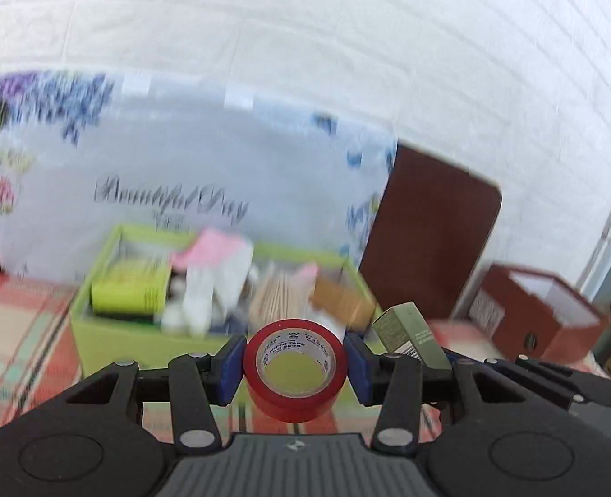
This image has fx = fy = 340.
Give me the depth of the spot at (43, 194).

28.4 cm

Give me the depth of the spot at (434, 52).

33.9 cm

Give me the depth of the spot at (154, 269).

29.7 cm

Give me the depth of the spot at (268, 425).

26.9 cm

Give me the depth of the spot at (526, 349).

41.2 cm

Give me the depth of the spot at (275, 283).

31.4 cm

